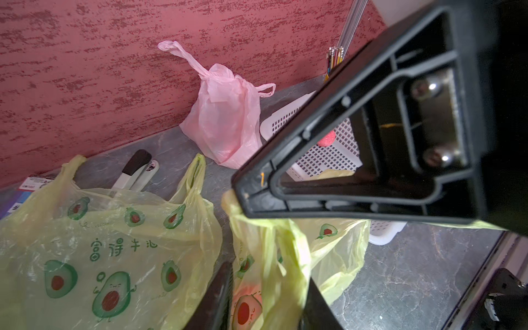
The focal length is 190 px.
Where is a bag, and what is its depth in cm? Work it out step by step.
Pixel: (220, 124)
Opposite edges: (191, 138), (222, 65)
Size in the image = sqrt((222 - 191)^2 + (138 - 65)^2) = 79 px
True size: about 19.5 cm
Distance from the camera = focal length * true size / size in the image = 190 * 19.5 / 79 = 46.9 cm
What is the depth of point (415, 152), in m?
0.064
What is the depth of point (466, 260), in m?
0.429
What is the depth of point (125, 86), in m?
0.430
